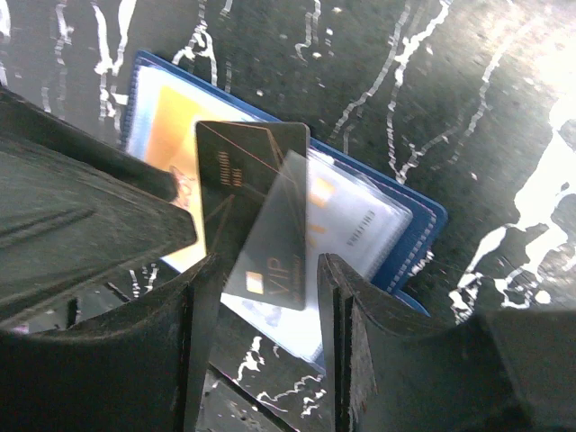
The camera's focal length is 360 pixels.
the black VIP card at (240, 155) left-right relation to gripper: left
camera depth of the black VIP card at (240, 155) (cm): 15.2
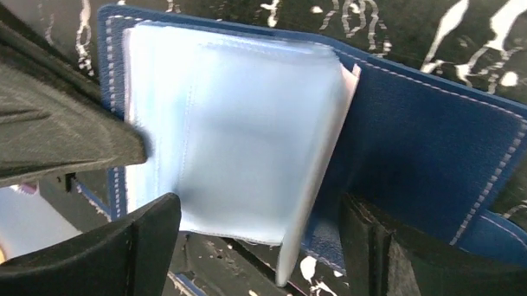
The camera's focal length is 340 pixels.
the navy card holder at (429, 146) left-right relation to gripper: right
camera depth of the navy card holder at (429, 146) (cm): 12.6
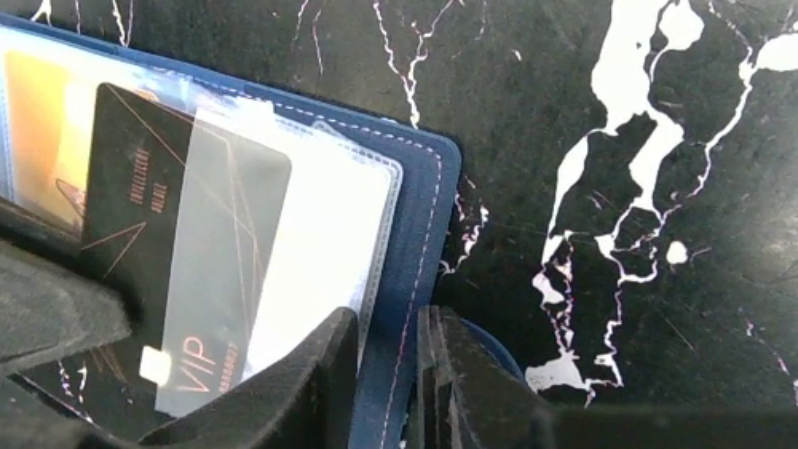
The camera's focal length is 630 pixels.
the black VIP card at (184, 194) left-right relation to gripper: left
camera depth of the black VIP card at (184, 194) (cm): 16.5
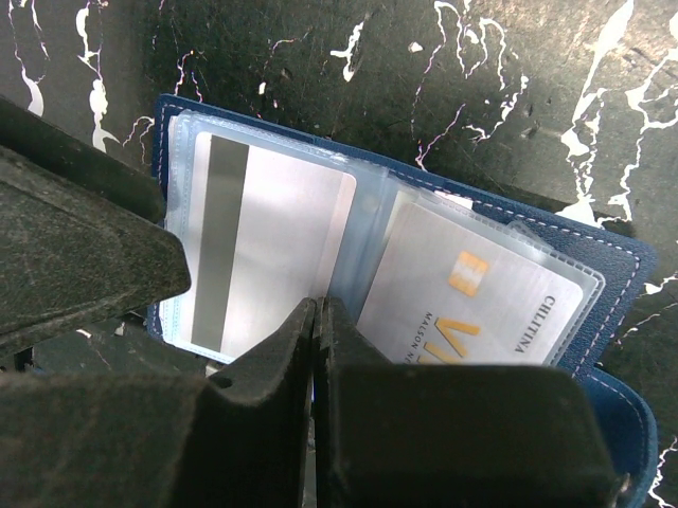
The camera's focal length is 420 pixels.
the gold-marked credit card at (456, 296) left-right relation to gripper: right
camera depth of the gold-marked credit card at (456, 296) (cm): 12.2
